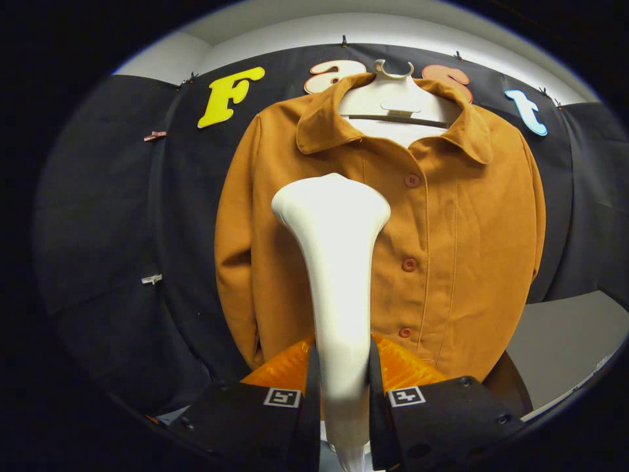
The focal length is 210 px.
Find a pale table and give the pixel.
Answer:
(564, 340)

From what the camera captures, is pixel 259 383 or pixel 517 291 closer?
pixel 259 383

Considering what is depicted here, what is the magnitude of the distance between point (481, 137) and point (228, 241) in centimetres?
31.9

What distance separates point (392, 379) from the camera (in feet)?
0.243

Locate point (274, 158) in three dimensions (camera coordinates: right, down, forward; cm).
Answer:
(-4.7, -9.7, 22.1)

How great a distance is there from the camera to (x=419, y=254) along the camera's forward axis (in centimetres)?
19.8

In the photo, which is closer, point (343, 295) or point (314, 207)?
point (343, 295)

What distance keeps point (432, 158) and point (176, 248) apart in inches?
34.98

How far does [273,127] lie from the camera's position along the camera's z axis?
228 mm

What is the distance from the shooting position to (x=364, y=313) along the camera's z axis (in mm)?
117

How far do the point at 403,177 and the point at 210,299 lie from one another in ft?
2.750

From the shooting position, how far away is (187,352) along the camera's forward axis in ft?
2.519

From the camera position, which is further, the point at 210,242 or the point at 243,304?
the point at 210,242

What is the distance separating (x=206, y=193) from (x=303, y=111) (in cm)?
58.7

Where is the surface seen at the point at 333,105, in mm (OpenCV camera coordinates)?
(12, -149, 175)

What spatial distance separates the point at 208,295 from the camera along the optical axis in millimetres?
753

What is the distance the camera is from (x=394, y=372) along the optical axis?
80mm

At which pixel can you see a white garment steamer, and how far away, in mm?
(334,263), 125 mm

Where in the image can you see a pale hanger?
[395, 98]

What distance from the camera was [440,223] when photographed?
0.189 m

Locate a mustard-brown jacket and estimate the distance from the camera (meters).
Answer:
(445,248), 0.190 meters
